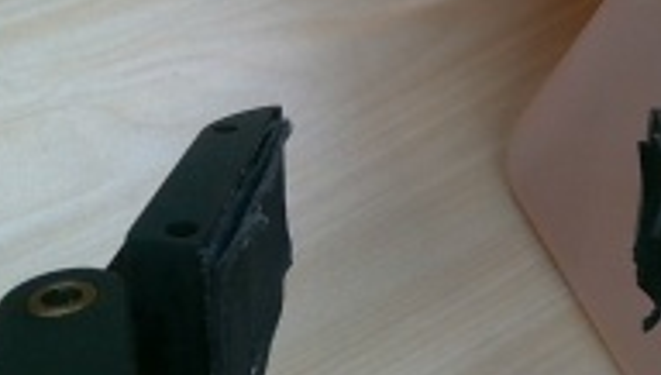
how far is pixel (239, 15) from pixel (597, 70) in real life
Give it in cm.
12.4
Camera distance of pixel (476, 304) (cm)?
22.0
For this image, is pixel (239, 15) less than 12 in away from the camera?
Yes
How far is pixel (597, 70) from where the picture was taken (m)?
0.165
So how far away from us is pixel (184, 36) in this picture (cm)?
24.0
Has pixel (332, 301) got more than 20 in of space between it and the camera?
No
